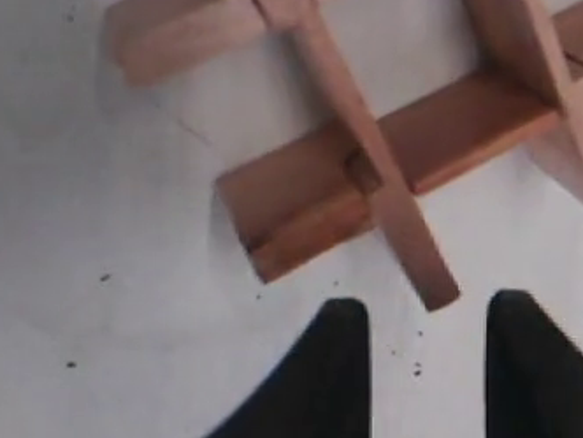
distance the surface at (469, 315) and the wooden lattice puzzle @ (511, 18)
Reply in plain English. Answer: In the real scene, the surface at (469, 315) and the wooden lattice puzzle @ (511, 18) are separated by 0.063 meters, point to point.
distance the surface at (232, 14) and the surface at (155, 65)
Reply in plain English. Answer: In the real scene, the surface at (232, 14) and the surface at (155, 65) are separated by 0.012 meters, point to point.
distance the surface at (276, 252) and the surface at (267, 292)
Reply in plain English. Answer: In the real scene, the surface at (276, 252) and the surface at (267, 292) are separated by 0.022 meters, point to point.
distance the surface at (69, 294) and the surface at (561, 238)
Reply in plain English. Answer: In the real scene, the surface at (69, 294) and the surface at (561, 238) are separated by 0.089 meters, point to point.
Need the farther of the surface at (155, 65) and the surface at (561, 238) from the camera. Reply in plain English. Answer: Comparing how far the surface at (155, 65) and the surface at (561, 238) are from the camera, the farther is the surface at (561, 238).
